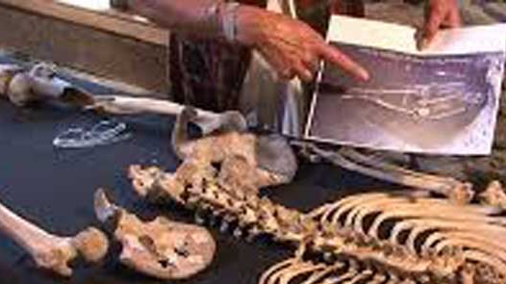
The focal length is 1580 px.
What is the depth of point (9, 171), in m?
2.45
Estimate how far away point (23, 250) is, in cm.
221.5
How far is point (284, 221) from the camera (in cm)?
225.7
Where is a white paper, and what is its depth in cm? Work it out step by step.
Location: (412, 89)
Edges: (314, 96), (500, 83)
Span in pixels = √((500 − 314)² + (96 − 83)²) = 186 px
Real span ≈ 28.0 cm
Distance = focal length × real span / span in pixels = 1580 × 28.0 / 186 = 237.8 cm
